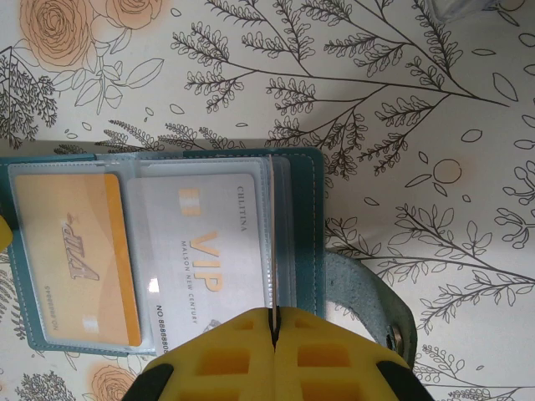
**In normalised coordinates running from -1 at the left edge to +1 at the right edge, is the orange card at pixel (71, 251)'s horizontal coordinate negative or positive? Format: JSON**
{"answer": "negative"}

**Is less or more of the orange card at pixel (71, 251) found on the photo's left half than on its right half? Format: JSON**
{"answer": "more"}

